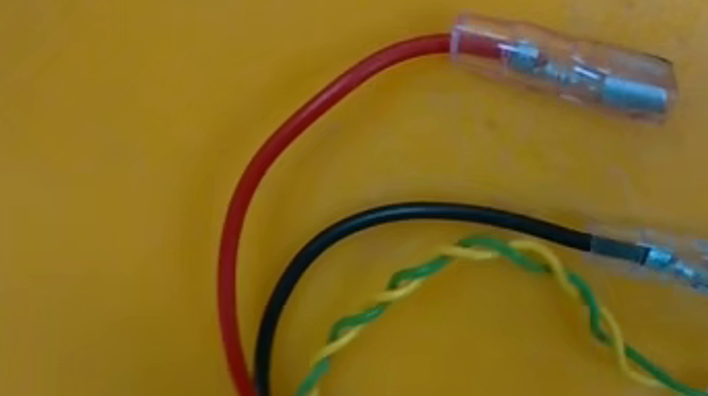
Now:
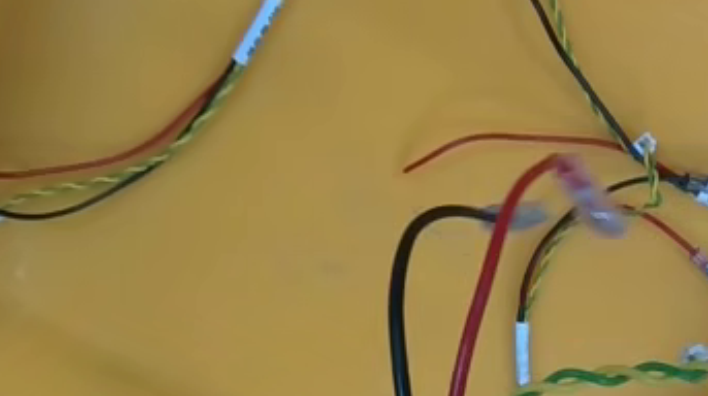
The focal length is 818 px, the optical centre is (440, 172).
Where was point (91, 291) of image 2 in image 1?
out of view
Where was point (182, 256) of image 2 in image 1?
[71, 202]
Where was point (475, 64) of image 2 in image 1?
out of view
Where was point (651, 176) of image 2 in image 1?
out of view
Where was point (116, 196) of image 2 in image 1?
out of view
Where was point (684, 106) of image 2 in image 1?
out of view
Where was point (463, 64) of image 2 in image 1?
out of view
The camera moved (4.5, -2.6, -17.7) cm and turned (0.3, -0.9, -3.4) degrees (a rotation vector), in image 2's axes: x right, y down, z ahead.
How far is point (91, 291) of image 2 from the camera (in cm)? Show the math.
Match in image 1: out of view, so can't triangulate
Estimated depth ≈ 26.9 cm
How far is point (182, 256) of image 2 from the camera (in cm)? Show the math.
Match in image 1: (71, 202)
Lens distortion: small
With the camera's turn undone = (71, 202) rotated by (-0.3, 0.9, 3.4) degrees = (85, 185)
Disparity in x = 85 − 182 = -97 px
Pixels from centre = 85 − 440 = -355 px
Depth = (focal length × move right − pixels from centre × move ahead) ÷ disparity = (818 × 4.5 − (-355) × (-17.7)) ÷ (-97) = (3681 − 6283.5) ÷ (-97) = -2602.5 ÷ (-97) = 26.8 cm
